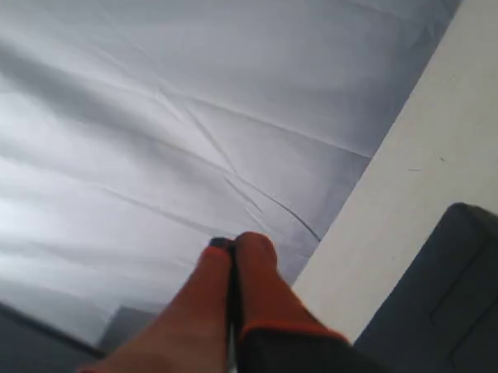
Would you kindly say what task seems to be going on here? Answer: It isn't clear what the task is, though the gripper appears to be held over a pale surface.
Give me the depth of the point seen at <445, 307>. (Unit: inches) Number only. Answer: 14.3
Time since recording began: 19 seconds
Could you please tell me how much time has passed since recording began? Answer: 19 seconds
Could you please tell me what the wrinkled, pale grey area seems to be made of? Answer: Fabric or thin plastic sheeting
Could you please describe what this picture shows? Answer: A blurry, tilted close-up shows reddish-orange gripper fingers in front of a pale surface, with wrinkled whitish-grey material on one side and a dark object with rounded corners on the other.
Gripper needs to face the point seen at <445, 307>. What's the shift across and up/down? (Unit: inches) Number only. Positive means right and down. Answer: [7.4, 7.0]
